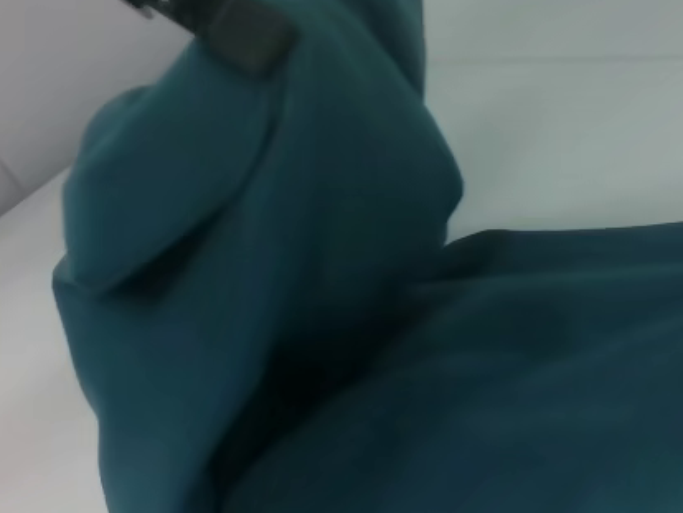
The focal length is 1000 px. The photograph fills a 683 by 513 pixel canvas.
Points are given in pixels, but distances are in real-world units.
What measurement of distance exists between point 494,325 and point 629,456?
0.321 ft

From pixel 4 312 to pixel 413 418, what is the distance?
1.395ft

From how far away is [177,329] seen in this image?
1.148ft

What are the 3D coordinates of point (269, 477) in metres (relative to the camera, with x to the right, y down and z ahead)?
(-0.028, 0.088, 0.404)

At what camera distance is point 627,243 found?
439 mm

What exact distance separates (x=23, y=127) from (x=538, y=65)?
53.9cm

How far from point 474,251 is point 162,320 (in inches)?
7.30

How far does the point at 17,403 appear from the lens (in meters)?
0.610

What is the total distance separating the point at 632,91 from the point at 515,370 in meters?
0.228

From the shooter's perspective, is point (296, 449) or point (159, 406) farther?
point (296, 449)

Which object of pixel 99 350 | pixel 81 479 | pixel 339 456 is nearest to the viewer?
pixel 99 350

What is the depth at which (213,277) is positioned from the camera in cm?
35.1

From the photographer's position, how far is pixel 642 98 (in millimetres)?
539

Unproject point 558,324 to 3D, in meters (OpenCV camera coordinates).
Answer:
(0.089, 0.028, 0.404)

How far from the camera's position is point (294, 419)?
425 mm

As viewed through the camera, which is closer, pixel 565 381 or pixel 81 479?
pixel 565 381

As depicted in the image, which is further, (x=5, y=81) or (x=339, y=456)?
(x=5, y=81)

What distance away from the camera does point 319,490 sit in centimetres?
39.1

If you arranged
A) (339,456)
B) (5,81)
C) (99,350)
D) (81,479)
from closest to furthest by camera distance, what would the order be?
(99,350), (339,456), (81,479), (5,81)

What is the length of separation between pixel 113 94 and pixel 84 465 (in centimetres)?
56.0

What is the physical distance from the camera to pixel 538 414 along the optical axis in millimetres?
372

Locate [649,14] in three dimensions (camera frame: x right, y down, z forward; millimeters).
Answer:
(193, -152, 617)

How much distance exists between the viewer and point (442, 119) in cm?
63.6
